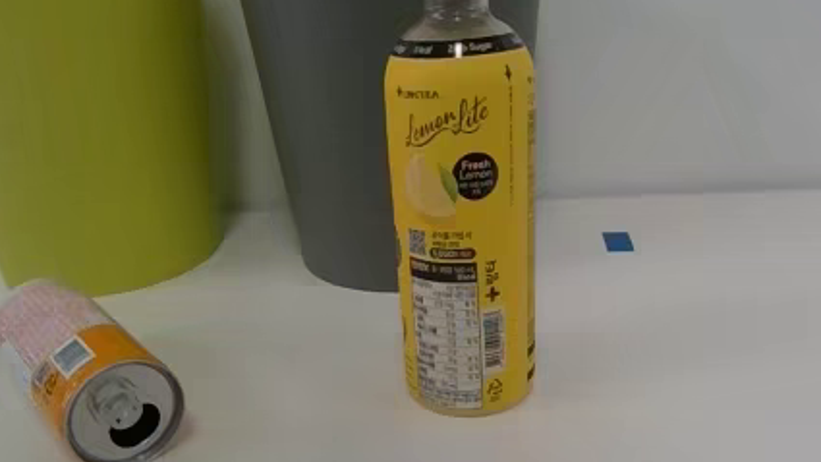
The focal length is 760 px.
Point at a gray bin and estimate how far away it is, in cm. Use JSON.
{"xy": [339, 84], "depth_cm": 42.6}
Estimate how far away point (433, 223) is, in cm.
31.5
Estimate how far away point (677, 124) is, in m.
0.611
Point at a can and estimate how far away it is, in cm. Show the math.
Position in the image: (89, 372)
Opposite edges: (43, 416), (127, 332)
Size in the image = √((127 - 43)² + (416 - 332)²) = 119 px
Actual size ≈ 5.0 cm
Distance = focal length · actual size / size in the image = 760 · 5.0 / 119 = 31.9 cm
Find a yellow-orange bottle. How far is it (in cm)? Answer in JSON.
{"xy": [460, 200], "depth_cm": 30.7}
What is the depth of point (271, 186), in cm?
64.4
